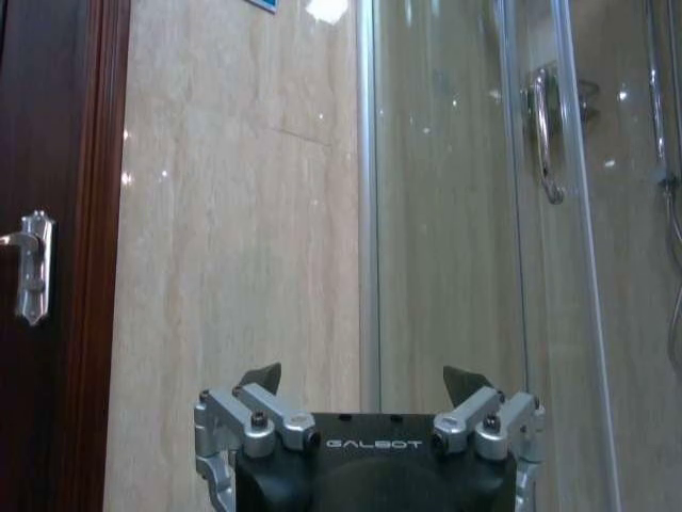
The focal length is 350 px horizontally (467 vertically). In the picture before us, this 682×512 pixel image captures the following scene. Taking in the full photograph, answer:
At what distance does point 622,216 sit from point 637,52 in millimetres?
402

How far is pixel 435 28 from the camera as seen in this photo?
2.512ft

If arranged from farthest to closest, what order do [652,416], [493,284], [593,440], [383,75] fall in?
[652,416]
[383,75]
[493,284]
[593,440]

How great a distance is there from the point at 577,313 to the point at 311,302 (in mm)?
506

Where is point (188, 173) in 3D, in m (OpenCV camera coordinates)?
(-0.307, -0.126, 0.682)

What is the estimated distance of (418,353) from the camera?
734 mm

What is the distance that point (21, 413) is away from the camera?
0.603 meters

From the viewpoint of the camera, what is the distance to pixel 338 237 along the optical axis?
0.851m

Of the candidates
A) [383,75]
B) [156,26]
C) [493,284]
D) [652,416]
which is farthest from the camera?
[652,416]

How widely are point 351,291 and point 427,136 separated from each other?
1.057ft

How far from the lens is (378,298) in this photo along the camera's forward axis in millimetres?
849

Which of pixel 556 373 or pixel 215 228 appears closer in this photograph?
pixel 556 373

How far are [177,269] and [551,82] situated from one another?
0.683 m

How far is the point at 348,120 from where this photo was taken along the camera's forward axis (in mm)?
900

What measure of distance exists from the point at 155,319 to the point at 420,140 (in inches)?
23.62

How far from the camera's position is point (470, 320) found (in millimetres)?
631

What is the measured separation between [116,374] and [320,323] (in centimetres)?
39.4

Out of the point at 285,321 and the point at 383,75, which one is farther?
the point at 383,75

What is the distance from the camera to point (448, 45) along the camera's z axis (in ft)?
2.394

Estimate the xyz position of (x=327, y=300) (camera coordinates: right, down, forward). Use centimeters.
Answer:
(-4.1, 7.1, 81.9)

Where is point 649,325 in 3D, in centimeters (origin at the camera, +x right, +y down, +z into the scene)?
(94.3, 15.4, 108.1)

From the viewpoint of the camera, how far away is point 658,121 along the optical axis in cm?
108.2

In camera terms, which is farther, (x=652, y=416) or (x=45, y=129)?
(x=652, y=416)
